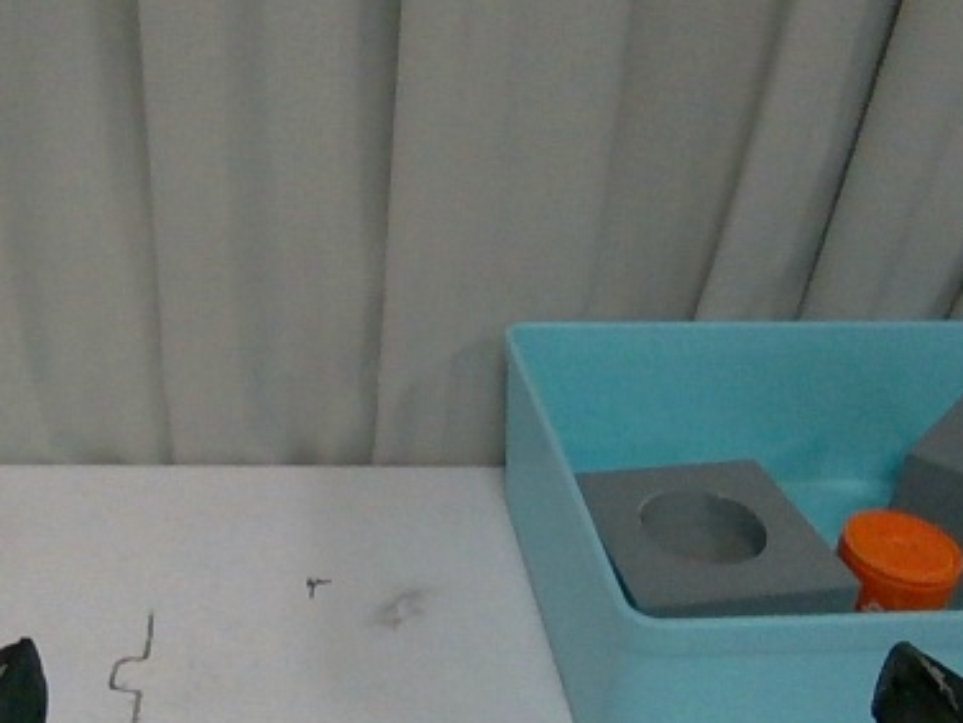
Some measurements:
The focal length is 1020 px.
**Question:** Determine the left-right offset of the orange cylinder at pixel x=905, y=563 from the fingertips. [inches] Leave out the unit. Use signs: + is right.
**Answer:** 8.3

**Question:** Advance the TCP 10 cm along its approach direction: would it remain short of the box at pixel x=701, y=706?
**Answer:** yes

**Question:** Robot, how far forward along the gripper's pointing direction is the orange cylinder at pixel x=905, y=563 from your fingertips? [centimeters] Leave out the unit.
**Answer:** 24.1

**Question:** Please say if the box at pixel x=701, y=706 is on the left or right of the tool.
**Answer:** right

